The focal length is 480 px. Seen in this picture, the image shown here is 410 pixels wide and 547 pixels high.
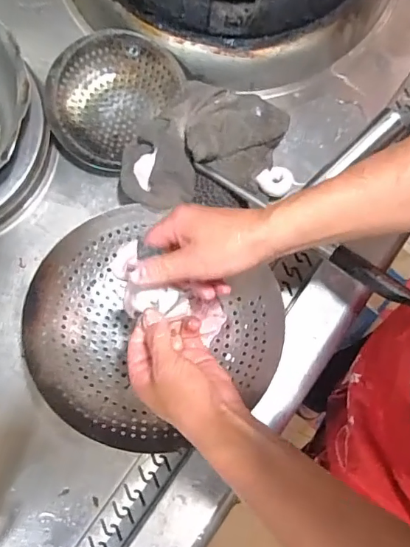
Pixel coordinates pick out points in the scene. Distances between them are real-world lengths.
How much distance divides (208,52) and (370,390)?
50.1 centimetres

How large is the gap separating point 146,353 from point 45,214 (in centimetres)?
30.5

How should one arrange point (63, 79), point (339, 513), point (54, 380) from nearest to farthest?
point (339, 513) < point (54, 380) < point (63, 79)

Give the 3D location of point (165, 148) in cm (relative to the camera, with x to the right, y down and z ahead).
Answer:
(-5.2, -15.8, 63.3)

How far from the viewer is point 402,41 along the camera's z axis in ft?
2.68

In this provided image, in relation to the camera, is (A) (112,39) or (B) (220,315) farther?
(A) (112,39)

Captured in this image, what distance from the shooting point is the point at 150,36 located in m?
0.69

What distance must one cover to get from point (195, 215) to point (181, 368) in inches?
5.54

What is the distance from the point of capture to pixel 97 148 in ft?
2.25

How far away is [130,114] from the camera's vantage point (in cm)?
71.5

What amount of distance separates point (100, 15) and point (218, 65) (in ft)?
0.61

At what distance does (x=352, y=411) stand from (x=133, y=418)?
0.880ft

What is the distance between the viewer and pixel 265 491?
371 millimetres

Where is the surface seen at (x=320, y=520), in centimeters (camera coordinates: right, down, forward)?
(8.6, 18.7, 35.0)

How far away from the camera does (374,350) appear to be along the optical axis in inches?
23.44

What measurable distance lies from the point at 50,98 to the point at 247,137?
277 mm

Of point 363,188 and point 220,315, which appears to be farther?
point 220,315

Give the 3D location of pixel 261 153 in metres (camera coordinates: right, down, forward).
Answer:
(0.073, -0.155, 0.656)

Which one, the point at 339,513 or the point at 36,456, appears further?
the point at 36,456

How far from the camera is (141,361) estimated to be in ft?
1.53

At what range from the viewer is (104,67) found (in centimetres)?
71.0

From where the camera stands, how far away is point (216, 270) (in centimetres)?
43.8

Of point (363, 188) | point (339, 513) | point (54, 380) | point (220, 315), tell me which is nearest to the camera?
point (339, 513)
